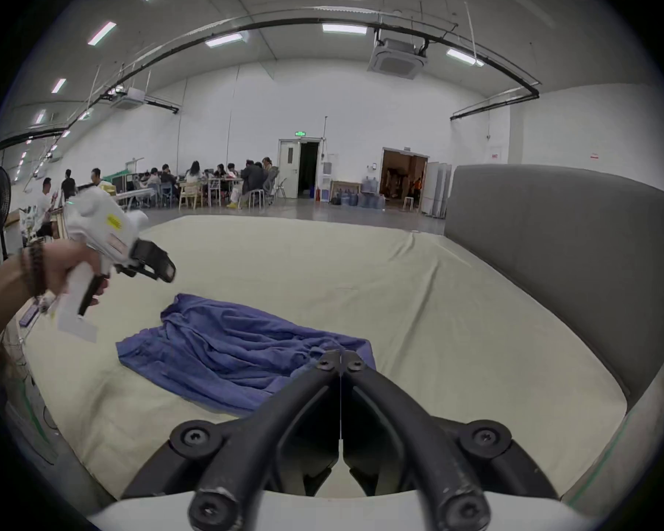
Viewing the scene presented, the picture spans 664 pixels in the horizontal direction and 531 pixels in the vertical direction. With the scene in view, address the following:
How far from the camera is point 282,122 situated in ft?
19.360

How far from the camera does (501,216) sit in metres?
0.742

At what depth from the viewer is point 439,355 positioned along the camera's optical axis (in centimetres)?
34.5

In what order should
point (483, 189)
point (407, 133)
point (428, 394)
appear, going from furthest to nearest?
1. point (407, 133)
2. point (483, 189)
3. point (428, 394)

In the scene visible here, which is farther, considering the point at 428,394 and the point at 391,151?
the point at 391,151

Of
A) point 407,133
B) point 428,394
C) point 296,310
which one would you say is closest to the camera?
point 428,394

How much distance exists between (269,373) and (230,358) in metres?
0.066

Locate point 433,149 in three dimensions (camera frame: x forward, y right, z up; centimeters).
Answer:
(611.2, 356.6, 410.1)

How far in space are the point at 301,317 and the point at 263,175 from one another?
497.2cm

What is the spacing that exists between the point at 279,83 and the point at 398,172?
5.475 meters

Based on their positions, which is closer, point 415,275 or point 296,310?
point 296,310

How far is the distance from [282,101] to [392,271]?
767.1cm

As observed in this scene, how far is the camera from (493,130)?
5.146 metres

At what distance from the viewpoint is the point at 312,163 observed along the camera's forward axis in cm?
673.5

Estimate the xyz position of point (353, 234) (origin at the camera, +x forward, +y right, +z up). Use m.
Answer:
(1.117, 0.117, 0.166)

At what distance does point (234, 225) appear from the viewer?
114.3 centimetres

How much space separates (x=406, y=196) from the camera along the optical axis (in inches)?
294.28

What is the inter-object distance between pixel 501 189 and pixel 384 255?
0.670 meters

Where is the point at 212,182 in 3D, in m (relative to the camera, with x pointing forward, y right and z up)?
(4.716, -3.200, 2.179)

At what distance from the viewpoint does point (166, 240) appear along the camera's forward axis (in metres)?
0.833

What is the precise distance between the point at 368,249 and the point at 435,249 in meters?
0.385

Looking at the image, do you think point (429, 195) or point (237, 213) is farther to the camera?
point (429, 195)

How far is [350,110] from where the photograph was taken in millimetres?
5721
